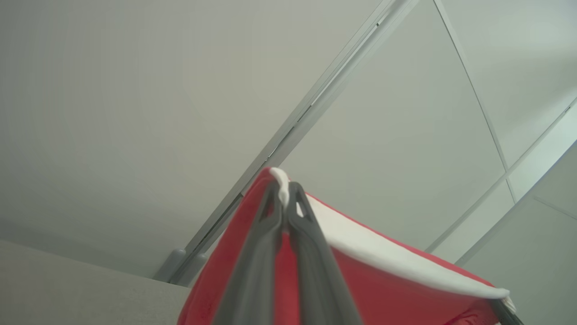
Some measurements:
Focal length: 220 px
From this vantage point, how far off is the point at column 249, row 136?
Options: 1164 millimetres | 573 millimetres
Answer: 573 millimetres
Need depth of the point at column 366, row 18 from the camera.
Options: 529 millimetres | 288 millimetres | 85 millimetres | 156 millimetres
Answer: 529 millimetres
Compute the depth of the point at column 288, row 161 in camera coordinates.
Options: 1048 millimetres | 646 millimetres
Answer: 646 millimetres
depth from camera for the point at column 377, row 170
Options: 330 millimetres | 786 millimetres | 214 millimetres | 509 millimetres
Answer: 786 millimetres
